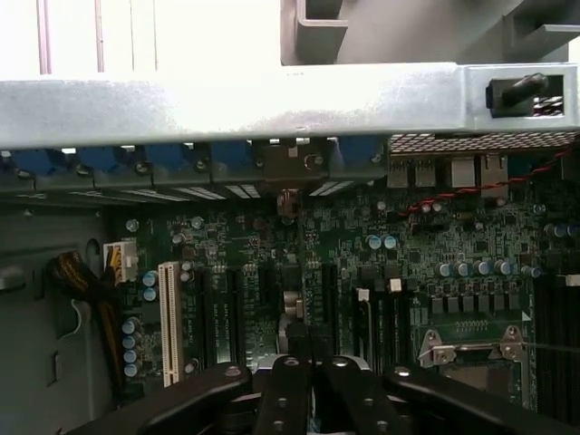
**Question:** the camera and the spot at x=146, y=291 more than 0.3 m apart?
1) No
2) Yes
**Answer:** 1

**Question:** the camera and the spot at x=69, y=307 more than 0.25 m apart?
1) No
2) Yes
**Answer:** 1

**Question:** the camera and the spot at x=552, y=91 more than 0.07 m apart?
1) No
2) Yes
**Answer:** 2

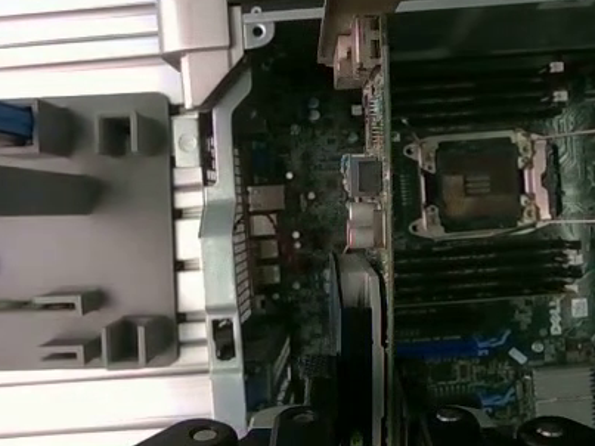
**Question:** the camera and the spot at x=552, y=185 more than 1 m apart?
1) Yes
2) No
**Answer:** 2

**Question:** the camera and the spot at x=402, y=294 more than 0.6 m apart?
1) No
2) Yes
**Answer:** 1

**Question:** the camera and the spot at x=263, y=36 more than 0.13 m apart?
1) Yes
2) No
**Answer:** 1

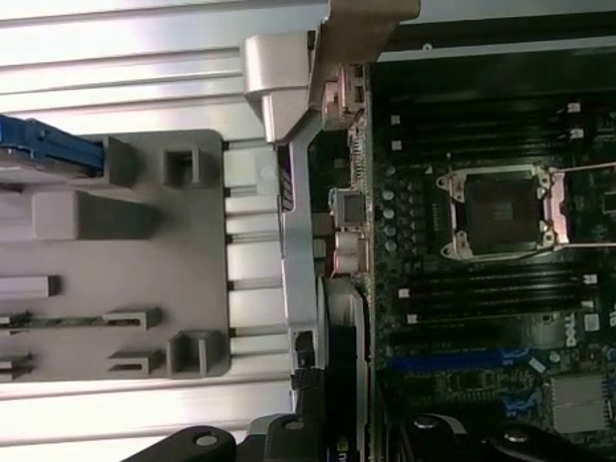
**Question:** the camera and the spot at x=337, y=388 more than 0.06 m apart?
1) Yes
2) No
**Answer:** 1

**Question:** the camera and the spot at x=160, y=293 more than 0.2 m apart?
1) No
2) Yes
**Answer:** 2

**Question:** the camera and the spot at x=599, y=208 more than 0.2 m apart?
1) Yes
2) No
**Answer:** 1

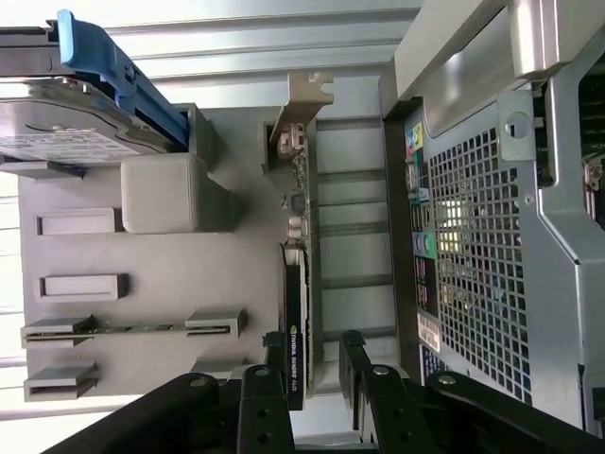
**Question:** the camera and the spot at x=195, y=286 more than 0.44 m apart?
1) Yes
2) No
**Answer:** 2

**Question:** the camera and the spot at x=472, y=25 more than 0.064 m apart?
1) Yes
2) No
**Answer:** 1

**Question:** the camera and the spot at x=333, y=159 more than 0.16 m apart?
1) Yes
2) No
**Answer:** 1

